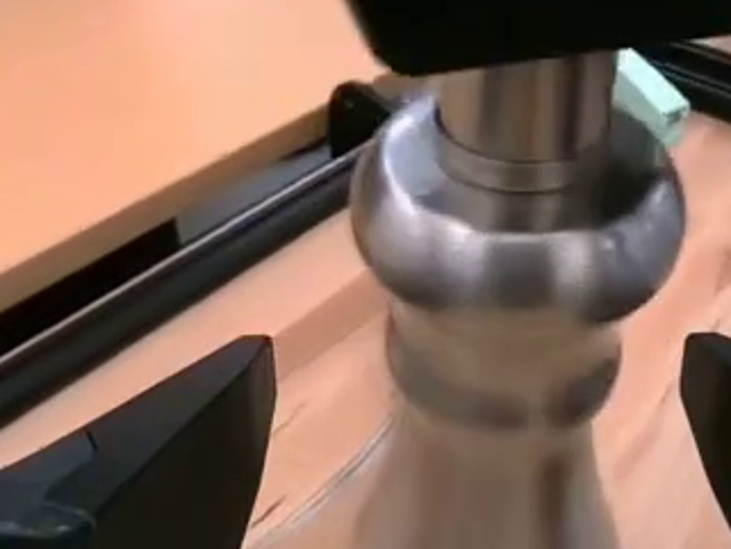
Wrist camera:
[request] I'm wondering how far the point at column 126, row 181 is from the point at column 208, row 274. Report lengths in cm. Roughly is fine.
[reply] Straight line: 10 cm.
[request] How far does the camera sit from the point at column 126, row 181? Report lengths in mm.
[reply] It's roughly 497 mm from the lens.
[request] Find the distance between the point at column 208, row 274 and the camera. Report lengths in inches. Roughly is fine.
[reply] Roughly 18 in.
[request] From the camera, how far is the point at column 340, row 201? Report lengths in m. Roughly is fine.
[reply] Approximately 0.50 m.
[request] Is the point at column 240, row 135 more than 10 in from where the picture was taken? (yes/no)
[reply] yes
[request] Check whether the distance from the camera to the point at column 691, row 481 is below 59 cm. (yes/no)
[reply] yes
